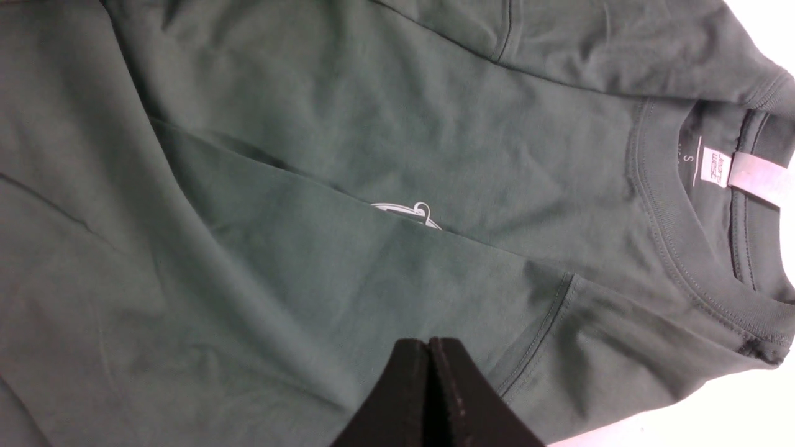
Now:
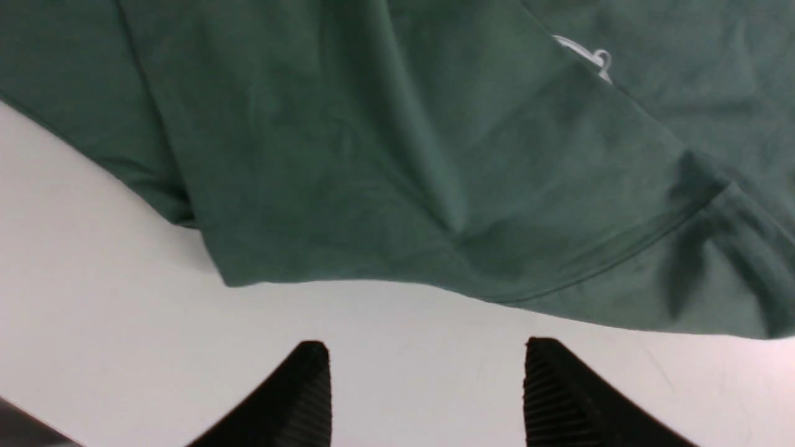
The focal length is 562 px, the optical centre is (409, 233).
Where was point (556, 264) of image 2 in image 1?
hidden
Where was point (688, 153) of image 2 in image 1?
[528, 262]
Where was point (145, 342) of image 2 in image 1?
out of view
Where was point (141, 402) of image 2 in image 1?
out of view
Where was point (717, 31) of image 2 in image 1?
[508, 156]
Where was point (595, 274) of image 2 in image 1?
hidden
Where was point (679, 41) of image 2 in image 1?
[480, 175]
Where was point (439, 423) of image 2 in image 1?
out of view
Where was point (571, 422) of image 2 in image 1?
on the gripper
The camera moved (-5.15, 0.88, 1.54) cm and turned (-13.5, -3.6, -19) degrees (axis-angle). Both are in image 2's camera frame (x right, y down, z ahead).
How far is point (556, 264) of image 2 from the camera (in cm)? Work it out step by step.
Same point in image 1: hidden, so can't triangulate
Depth ≈ 27.3 cm
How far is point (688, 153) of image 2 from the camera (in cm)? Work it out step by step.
Same point in image 1: (528, 262)
Lens distortion: small
With the camera's turn undone = (528, 262) rotated by (13.5, 3.6, 19) degrees = (572, 175)
Shift in x = 572 - 688 = -116 px
Pixels from centre = 572 - 409 = 163 px
Depth = (focal length × move right - pixels from centre × move ahead) / shift = (562 × (-5.15) - 163 × 1.54) / (-116) = (-2894.3 - 251.02) / (-116) = -3145.32 / (-116) = 27.1 cm
